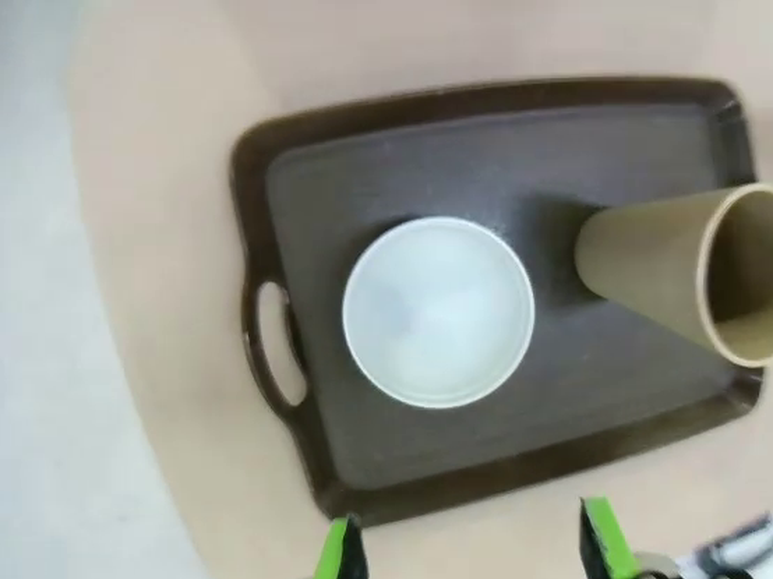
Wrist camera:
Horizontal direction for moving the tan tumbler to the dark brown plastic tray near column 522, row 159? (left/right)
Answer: Left
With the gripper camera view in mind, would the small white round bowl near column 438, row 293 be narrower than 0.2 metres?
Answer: Yes
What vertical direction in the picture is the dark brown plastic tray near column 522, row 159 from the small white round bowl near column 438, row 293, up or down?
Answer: Up
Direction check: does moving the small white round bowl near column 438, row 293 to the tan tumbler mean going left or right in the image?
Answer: Right
